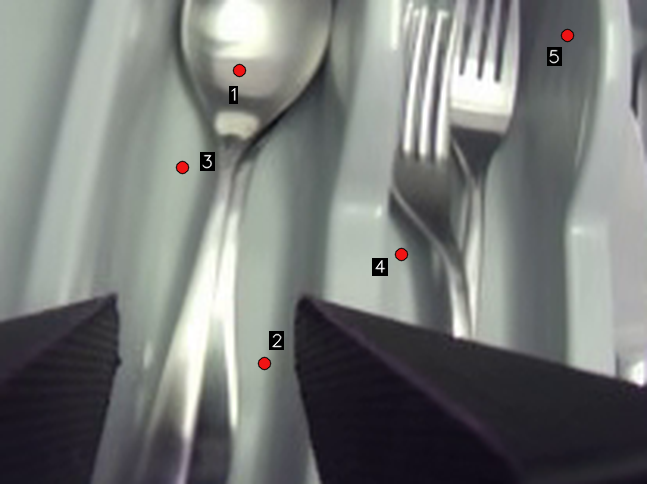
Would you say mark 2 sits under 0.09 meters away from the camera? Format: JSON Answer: {"result": false}
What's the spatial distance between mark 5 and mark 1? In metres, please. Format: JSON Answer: {"result_m": 0.095}
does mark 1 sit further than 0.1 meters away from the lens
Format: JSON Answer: {"result": true}
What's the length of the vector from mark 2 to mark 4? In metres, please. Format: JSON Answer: {"result_m": 0.048}
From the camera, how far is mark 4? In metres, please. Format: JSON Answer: {"result_m": 0.197}
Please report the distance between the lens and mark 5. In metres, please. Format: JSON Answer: {"result_m": 0.190}
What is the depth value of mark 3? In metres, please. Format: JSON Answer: {"result_m": 0.197}
